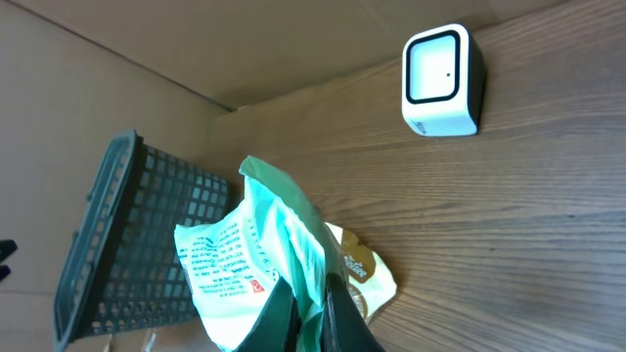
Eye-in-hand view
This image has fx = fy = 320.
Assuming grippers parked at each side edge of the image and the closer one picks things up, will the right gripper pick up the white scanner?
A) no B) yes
B

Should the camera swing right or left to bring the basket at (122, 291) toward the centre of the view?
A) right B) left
B

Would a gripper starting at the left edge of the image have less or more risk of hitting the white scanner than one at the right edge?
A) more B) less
B

